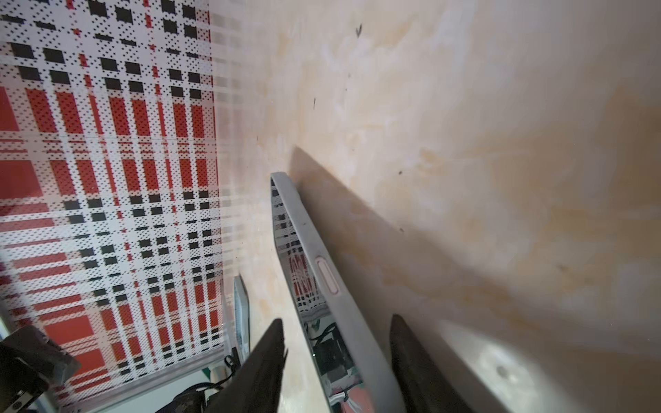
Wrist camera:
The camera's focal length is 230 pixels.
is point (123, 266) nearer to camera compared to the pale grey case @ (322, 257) no
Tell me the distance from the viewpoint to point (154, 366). about 71.9 centimeters
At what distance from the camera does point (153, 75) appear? about 46.5 centimeters
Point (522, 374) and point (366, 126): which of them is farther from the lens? point (366, 126)
